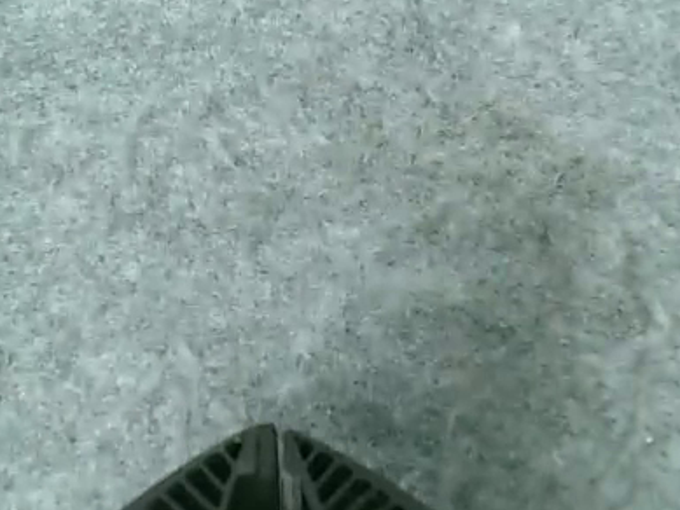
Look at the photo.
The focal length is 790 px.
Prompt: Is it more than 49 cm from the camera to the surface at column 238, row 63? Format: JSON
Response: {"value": false}

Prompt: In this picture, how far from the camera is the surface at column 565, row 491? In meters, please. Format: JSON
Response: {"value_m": 0.162}

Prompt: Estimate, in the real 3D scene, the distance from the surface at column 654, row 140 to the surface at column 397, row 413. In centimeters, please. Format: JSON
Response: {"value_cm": 9.6}

